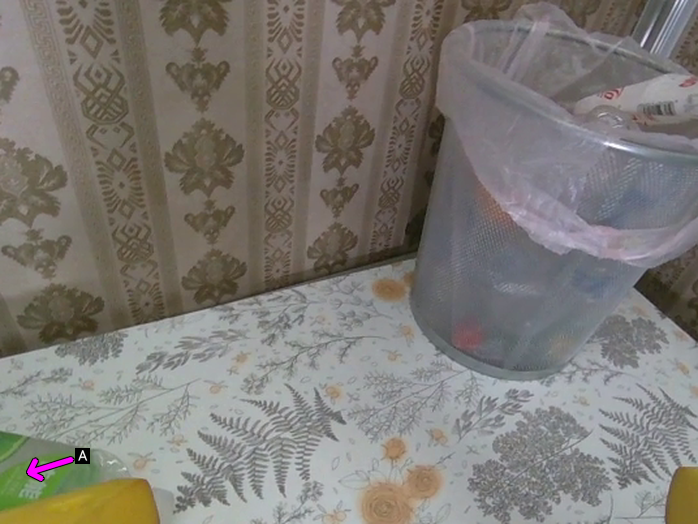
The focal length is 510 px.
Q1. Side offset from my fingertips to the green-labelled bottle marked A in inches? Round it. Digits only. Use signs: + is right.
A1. -10

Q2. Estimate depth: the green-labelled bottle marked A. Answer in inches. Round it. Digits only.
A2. 13

